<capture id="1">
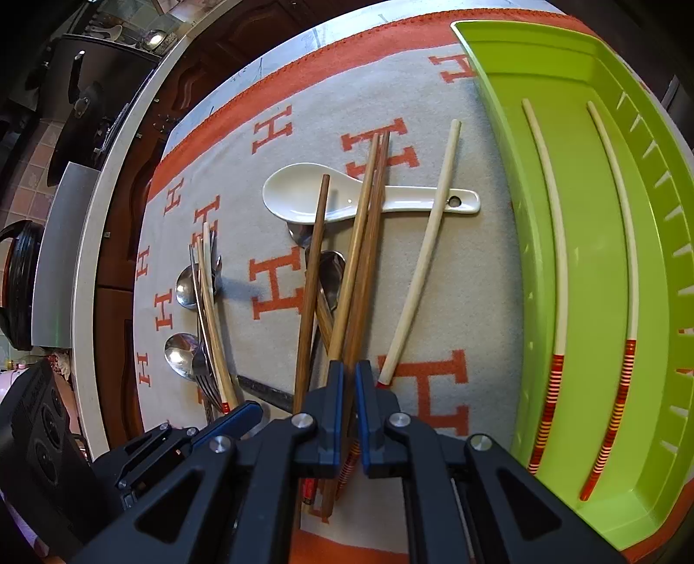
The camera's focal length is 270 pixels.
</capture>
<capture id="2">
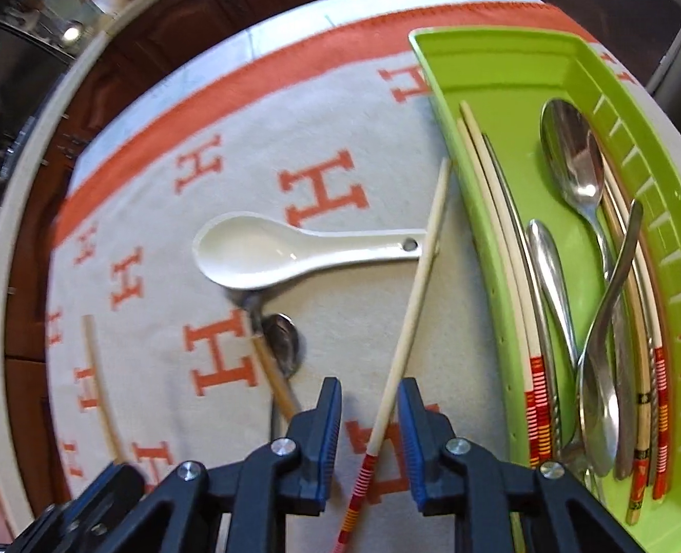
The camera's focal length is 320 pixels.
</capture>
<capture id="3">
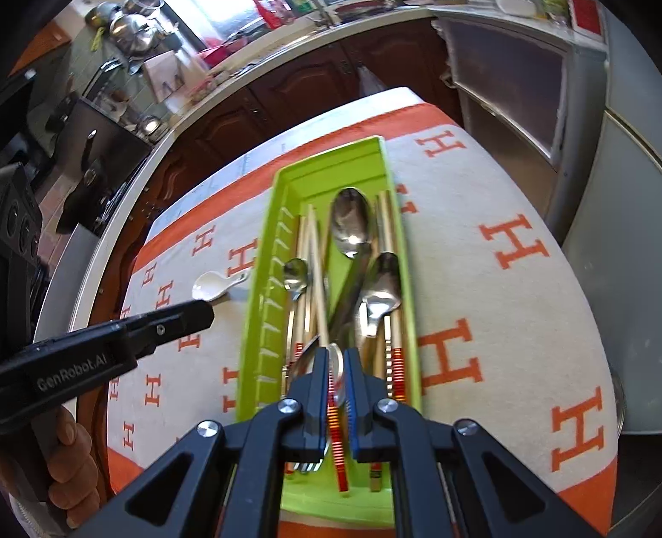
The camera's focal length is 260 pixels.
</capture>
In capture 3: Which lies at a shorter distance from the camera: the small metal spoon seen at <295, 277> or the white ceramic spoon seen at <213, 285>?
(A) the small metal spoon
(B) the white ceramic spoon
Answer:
A
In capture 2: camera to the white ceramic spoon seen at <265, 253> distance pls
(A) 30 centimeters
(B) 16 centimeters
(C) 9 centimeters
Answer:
B
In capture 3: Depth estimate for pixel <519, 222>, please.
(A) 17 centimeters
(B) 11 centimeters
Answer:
A
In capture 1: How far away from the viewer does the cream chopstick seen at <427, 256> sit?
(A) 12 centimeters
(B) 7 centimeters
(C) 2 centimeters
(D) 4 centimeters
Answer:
A
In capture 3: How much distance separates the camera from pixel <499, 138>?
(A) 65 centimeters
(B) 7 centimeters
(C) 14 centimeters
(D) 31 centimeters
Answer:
A
